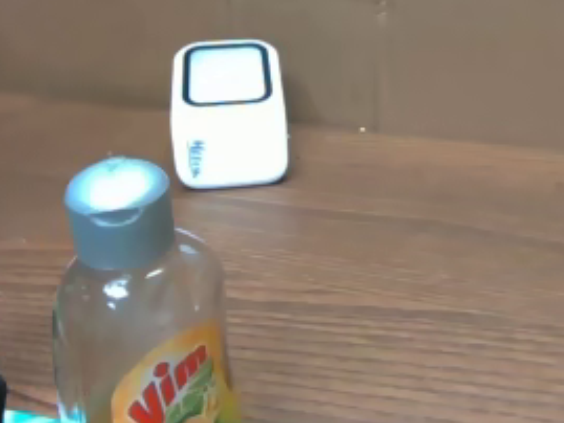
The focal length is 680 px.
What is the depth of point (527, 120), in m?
0.617
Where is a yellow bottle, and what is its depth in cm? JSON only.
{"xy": [149, 409], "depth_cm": 22.8}
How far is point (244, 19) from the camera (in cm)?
65.1
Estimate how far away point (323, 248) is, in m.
0.475
